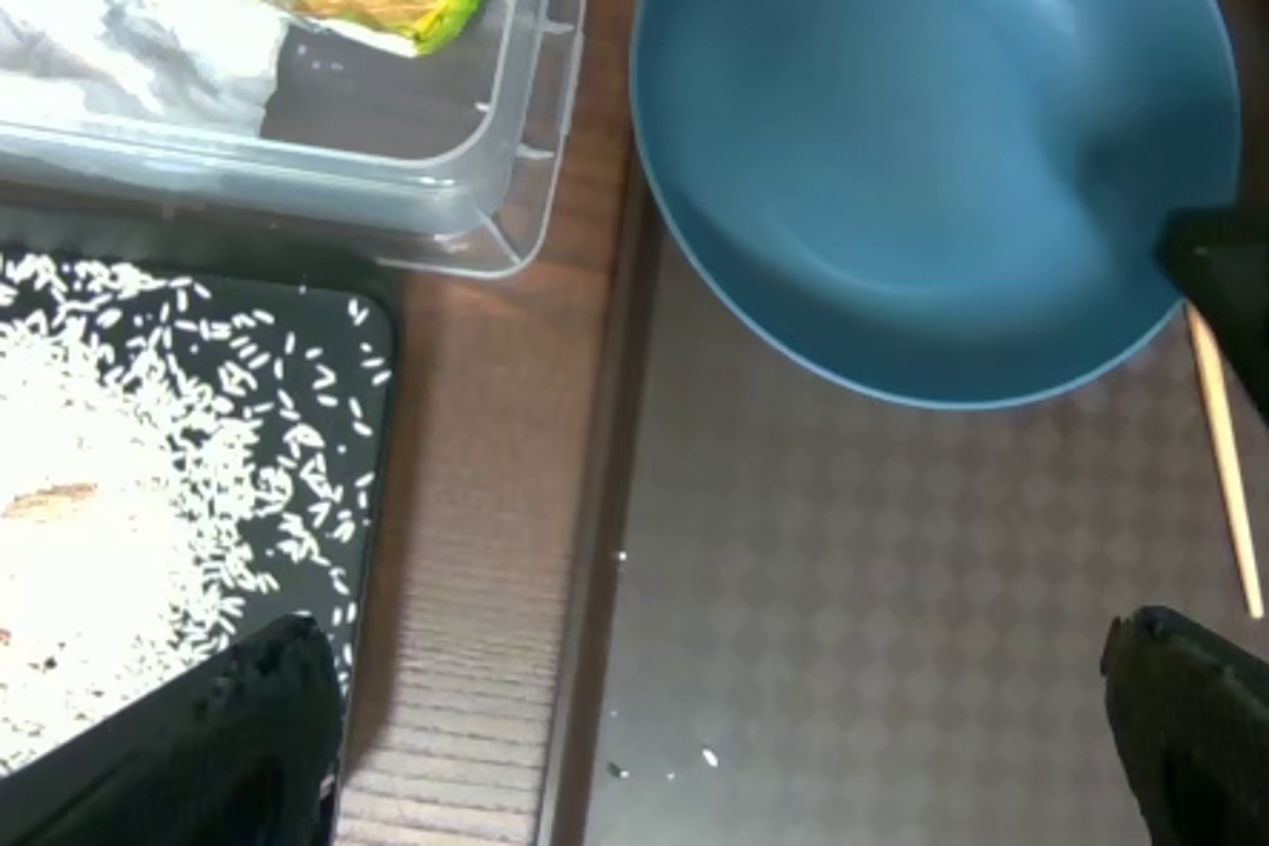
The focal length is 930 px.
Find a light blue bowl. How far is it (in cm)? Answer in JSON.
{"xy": [933, 70], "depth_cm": 34.1}
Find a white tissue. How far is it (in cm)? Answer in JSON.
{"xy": [7, 27], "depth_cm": 26.9}
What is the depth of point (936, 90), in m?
0.341
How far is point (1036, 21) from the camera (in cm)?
34.2
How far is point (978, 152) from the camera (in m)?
0.341
